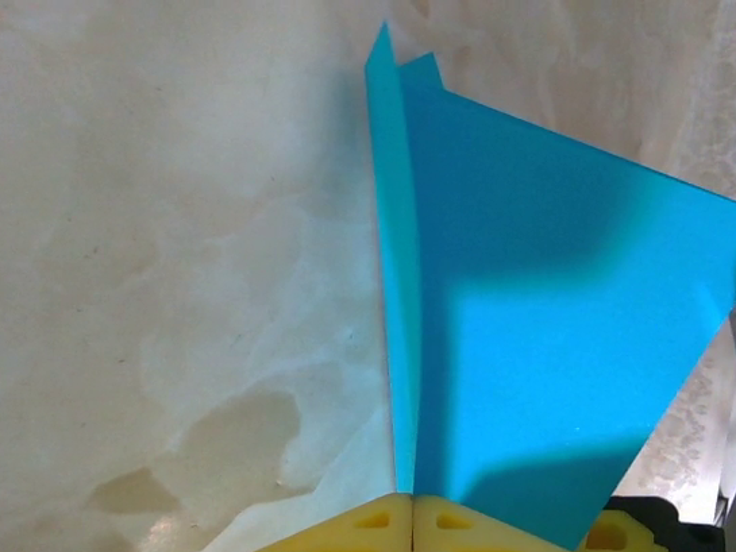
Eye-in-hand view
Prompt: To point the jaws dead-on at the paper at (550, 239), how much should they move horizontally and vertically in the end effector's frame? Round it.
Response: 3 cm right, then 4 cm up

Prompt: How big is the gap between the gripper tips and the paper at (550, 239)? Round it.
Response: 7 cm

